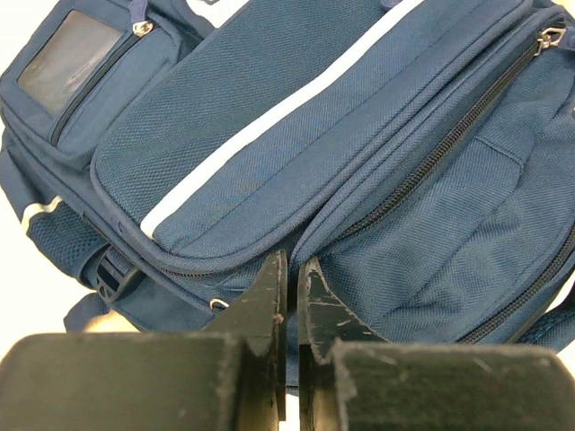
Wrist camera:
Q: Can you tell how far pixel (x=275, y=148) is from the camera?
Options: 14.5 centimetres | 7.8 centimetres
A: 14.5 centimetres
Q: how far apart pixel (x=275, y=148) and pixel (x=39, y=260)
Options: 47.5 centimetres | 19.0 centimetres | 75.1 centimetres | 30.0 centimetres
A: 30.0 centimetres
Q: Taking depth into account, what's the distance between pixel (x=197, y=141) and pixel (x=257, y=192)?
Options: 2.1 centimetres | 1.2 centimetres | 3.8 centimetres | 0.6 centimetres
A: 3.8 centimetres
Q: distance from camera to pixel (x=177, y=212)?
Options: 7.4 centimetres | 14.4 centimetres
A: 14.4 centimetres
